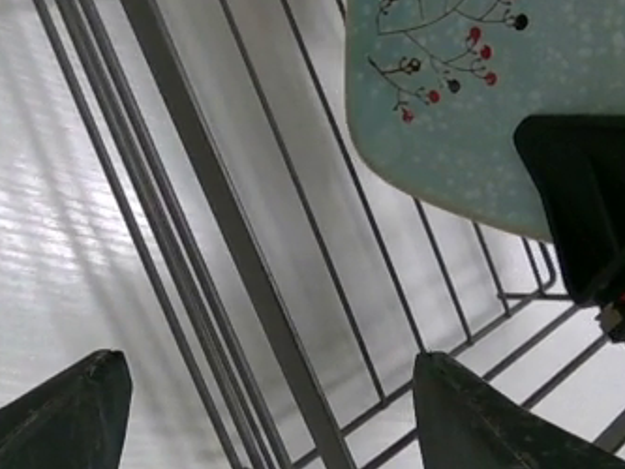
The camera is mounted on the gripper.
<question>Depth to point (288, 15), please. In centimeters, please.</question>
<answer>~32.3 centimeters</answer>
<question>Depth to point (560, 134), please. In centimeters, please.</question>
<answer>~23.6 centimeters</answer>
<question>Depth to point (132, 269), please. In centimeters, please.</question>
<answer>~25.8 centimeters</answer>
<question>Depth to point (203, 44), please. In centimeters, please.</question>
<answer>~29.8 centimeters</answer>
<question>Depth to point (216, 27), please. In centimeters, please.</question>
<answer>~30.4 centimeters</answer>
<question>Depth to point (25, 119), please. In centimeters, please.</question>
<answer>~24.7 centimeters</answer>
